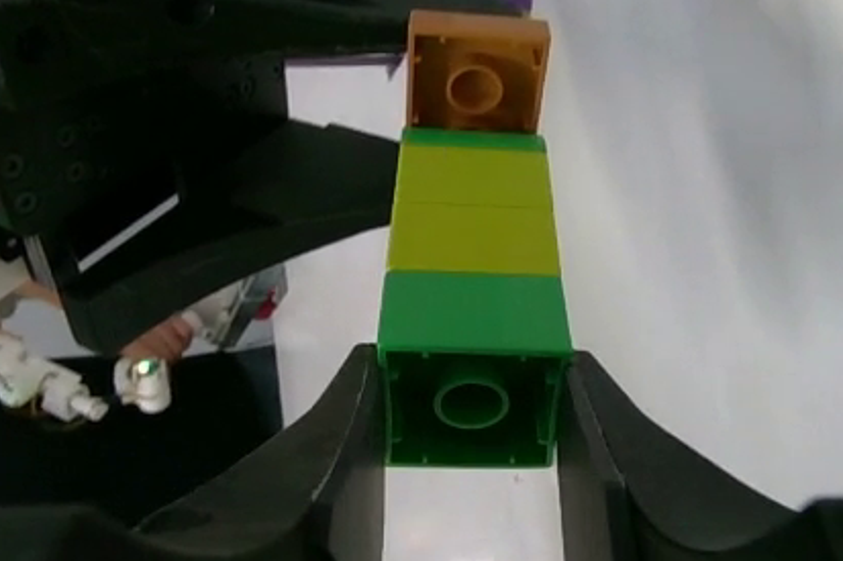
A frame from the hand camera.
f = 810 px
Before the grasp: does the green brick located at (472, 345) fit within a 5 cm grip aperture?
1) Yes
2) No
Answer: 1
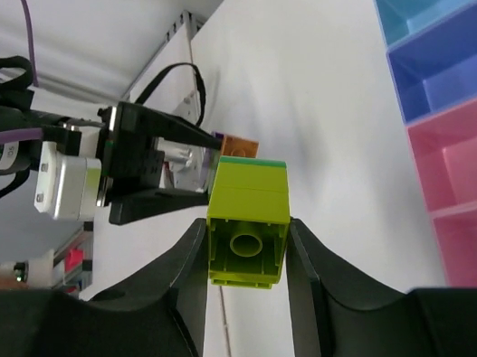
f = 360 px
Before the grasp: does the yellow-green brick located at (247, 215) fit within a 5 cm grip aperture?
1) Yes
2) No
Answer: 1
